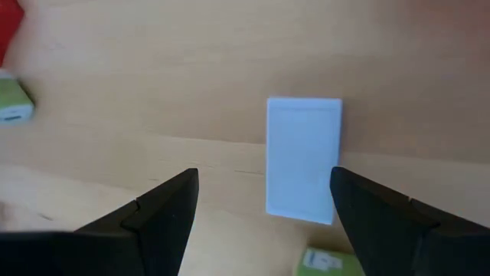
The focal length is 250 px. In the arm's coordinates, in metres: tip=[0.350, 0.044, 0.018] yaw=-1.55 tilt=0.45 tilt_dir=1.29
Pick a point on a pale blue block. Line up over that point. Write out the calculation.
Pale blue block: at (303, 119)
Where the gripper would land: (279, 167)
Error right in the picture ≈ 0.011 m
Error up in the picture ≈ 0.025 m
Picture right, in the arm's axes = (cos(yaw), sin(yaw)) = (cos(-1.55), sin(-1.55)) = (0.021, -1.000)
Picture up, in the arm's axes = (-sin(yaw), cos(yaw)) = (1.000, 0.021)
Move = error right · picture right + error up · picture up = 0.011 · (0.021, -1.000) + 0.025 · (1.000, 0.021) = (0.025, -0.010) m
New position = tip + move = (0.350, 0.044) + (0.025, -0.010) = (0.375, 0.034) m
Distance to move = √(0.025² + (-0.010)²) = 0.027 m
Already lined up (within 0.02 m)? 0.027 ≥ 0.02, so no
